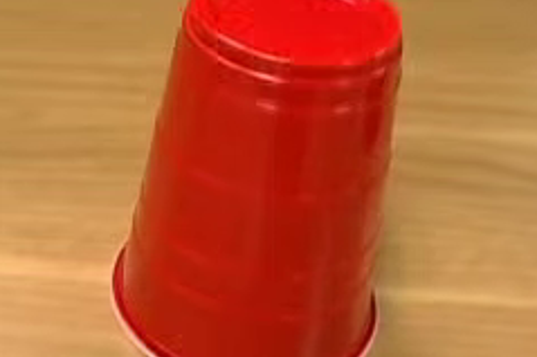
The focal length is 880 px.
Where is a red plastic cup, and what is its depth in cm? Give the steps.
Location: (243, 286)
Opposite edges: (146, 168), (381, 190)
Apparent size = sqrt((381 - 146)^2 + (190 - 168)^2) = 236 px
Physical size ≈ 7.1 cm
Depth = focal length * physical size / apparent size = 880 * 7.1 / 236 = 26.5 cm
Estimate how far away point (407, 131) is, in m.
0.411
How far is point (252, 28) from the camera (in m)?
0.239
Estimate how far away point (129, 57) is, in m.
0.445
